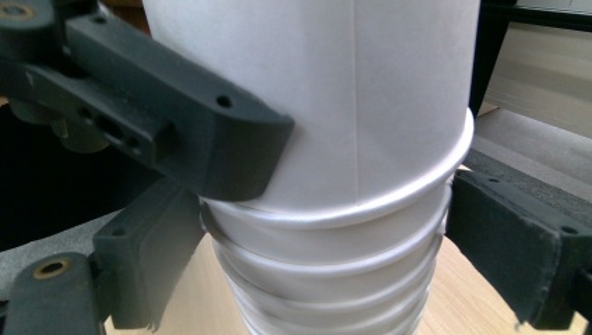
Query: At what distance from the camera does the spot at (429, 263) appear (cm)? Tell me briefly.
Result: The z-distance from the camera to the spot at (429, 263) is 8.3 cm.
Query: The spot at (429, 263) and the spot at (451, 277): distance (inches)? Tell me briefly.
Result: The 3D distance between the spot at (429, 263) and the spot at (451, 277) comes to 12.7 in.
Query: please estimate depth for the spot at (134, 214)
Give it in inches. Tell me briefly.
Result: From the lens, the spot at (134, 214) is about 2.7 in away.
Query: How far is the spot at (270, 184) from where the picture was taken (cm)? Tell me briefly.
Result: The spot at (270, 184) has a depth from the camera of 5.8 cm.
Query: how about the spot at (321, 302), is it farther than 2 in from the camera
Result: yes
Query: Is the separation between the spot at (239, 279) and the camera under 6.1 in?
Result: yes
